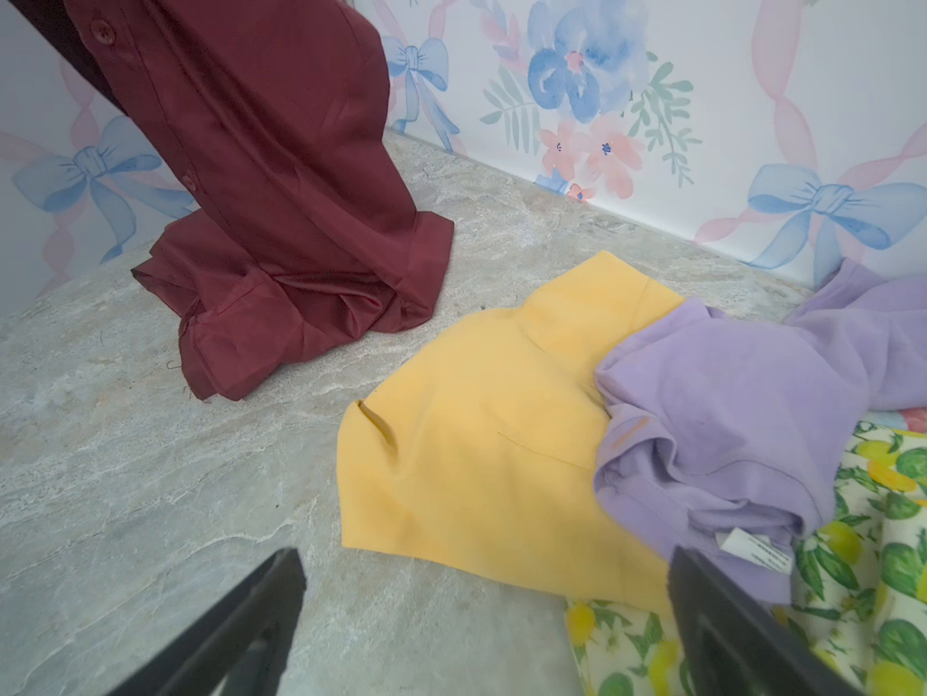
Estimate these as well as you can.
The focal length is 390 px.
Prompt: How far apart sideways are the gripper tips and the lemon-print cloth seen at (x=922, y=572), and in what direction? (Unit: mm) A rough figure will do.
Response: 205 mm to the right

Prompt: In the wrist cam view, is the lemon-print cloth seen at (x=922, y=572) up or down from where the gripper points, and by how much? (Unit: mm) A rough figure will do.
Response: 81 mm down

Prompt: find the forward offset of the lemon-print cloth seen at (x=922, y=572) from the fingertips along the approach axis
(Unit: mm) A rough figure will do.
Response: approx. 54 mm

